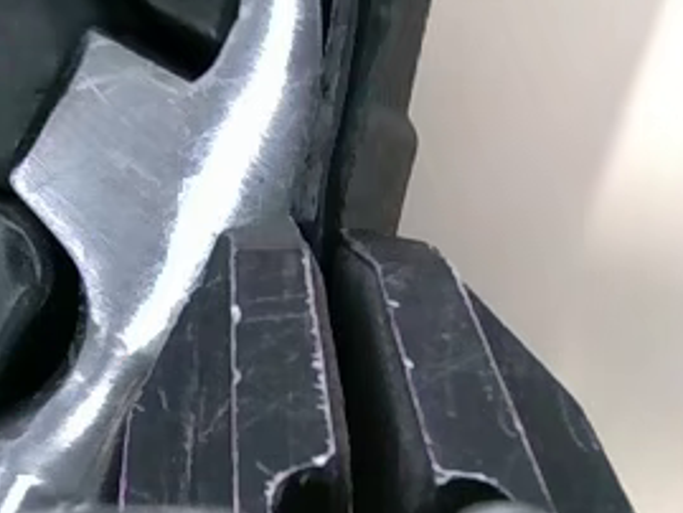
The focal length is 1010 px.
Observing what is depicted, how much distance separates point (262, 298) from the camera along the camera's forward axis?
8.0 cm

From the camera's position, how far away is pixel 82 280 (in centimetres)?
11.3

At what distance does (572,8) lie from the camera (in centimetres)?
14.4

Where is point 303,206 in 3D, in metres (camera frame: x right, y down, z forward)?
(-0.004, -0.005, 0.104)

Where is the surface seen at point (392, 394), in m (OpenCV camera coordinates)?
(0.003, 0.009, 0.071)

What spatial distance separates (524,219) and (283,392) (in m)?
0.08

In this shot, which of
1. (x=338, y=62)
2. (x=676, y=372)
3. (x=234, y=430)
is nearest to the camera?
(x=234, y=430)

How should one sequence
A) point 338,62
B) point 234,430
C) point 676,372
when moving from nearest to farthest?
point 234,430
point 338,62
point 676,372

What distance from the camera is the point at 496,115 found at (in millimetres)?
145

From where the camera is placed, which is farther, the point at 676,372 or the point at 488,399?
the point at 676,372

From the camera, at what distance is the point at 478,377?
0.237ft

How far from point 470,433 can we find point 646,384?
0.07 metres

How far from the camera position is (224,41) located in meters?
0.11

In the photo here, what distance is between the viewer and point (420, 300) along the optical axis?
3.18 inches

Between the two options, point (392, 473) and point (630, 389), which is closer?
point (392, 473)

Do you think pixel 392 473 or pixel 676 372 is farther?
pixel 676 372

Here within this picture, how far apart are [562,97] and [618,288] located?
27 mm

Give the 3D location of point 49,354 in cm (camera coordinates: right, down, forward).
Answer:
(-3.5, 1.2, 11.9)

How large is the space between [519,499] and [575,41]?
0.310ft

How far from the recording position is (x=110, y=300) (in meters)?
0.11

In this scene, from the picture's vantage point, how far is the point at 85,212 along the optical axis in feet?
0.36
